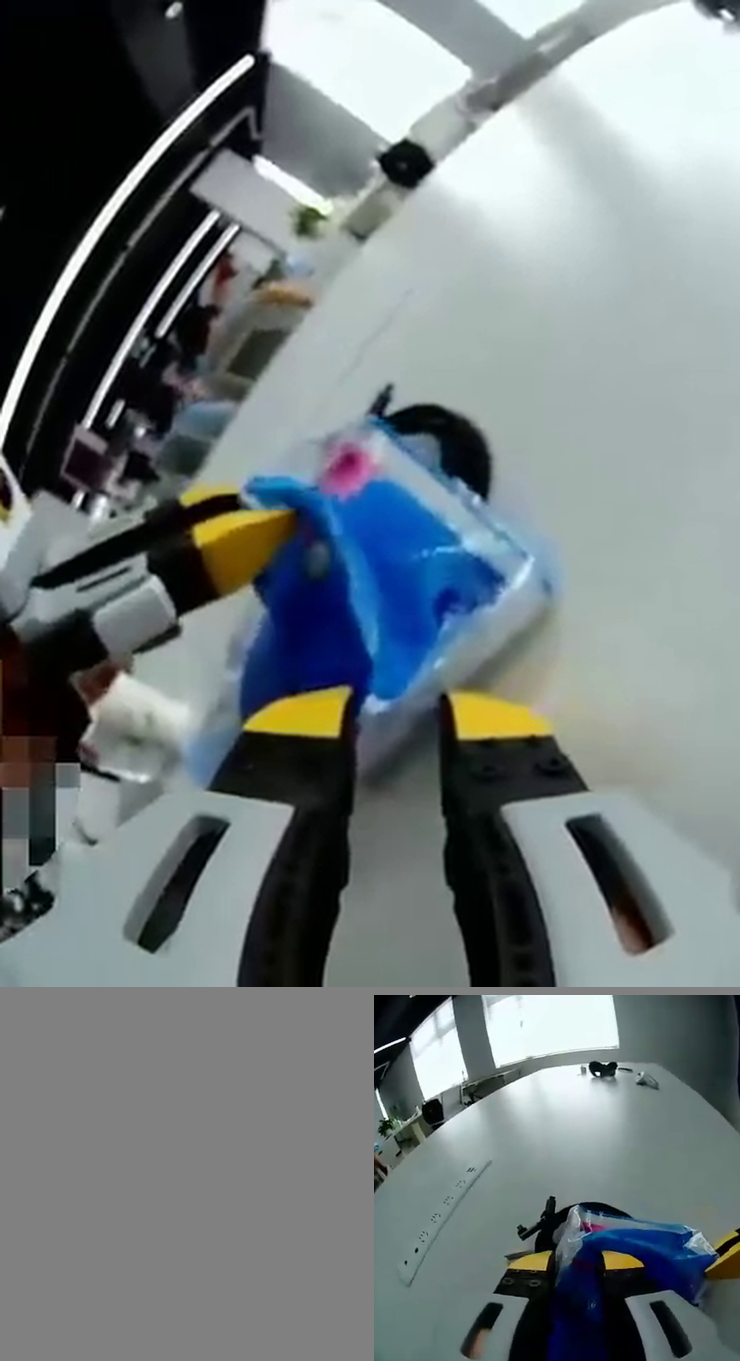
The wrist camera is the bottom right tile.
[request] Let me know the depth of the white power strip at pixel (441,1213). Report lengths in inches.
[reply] 10.5 inches from the camera.
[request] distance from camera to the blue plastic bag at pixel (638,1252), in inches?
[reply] 4.7 inches or so.
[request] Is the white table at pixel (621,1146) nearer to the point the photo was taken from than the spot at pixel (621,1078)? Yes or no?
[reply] yes
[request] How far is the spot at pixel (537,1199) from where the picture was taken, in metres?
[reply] Around 0.250 metres.
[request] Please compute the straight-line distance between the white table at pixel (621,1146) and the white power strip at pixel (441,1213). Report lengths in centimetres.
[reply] It's about 34.7 centimetres.
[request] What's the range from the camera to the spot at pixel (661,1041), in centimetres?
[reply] It's 131.5 centimetres away.
